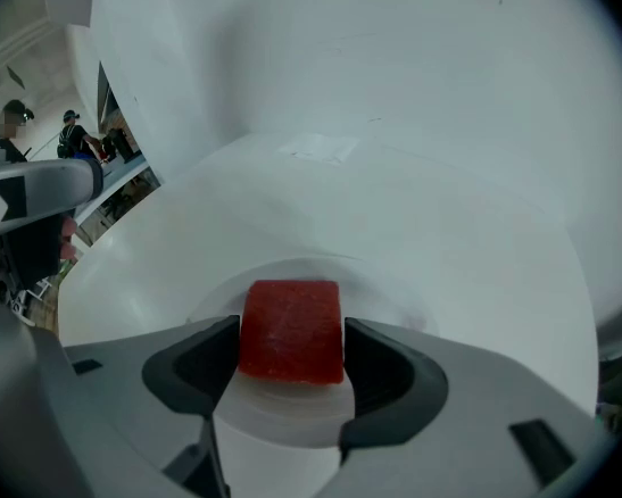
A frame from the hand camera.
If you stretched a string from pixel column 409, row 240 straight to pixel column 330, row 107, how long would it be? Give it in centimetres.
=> 28.4cm.
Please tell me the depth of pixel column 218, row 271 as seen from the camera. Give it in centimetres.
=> 16.5cm.
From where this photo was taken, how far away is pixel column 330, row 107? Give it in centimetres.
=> 26.6cm.
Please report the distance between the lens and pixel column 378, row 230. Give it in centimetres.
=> 18.3cm.
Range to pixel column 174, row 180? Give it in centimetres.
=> 28.4cm.
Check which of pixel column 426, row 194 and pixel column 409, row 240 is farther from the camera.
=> Pixel column 426, row 194.
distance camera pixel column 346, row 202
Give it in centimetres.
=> 21.1cm.
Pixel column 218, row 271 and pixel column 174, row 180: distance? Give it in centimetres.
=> 28.5cm.
